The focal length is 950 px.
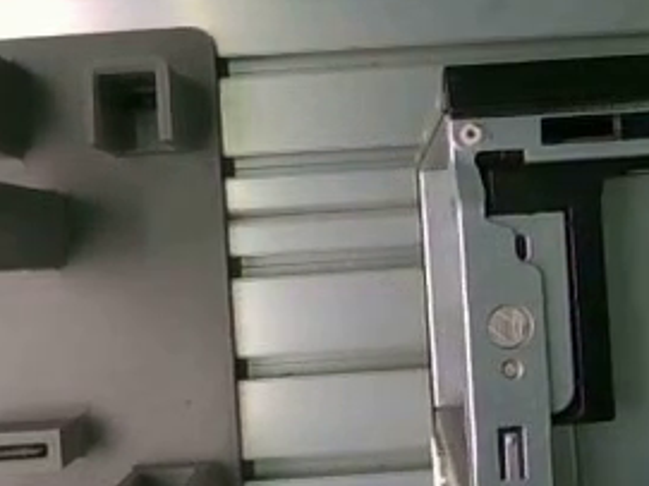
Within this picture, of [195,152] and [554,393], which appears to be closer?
[554,393]

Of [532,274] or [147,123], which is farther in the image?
[147,123]

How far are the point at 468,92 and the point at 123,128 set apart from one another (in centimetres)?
18.6

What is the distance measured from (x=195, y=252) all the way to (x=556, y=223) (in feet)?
0.653

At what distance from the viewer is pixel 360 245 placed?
374mm

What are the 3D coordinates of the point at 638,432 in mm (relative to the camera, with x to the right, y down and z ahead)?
(71, 43, 212)

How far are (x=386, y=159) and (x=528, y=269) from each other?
0.178 meters

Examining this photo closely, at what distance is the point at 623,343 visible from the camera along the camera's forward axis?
212 mm

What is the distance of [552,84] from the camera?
204 millimetres

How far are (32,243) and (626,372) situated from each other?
21.6 centimetres

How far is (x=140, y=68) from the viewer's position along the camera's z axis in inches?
13.26

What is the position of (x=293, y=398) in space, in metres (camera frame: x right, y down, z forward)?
(-0.012, 0.061, 0.376)

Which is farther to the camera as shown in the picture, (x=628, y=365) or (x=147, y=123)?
(x=147, y=123)

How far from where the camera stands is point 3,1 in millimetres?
384

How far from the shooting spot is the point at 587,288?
0.201m

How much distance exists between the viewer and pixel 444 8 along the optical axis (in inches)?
14.60

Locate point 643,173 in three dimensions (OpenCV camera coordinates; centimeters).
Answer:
(7.3, -1.6, 21.0)

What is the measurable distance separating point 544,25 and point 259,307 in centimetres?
15.9

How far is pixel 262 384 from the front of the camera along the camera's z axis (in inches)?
14.81

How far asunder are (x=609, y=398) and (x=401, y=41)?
0.679 feet

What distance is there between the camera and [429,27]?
1.218 ft
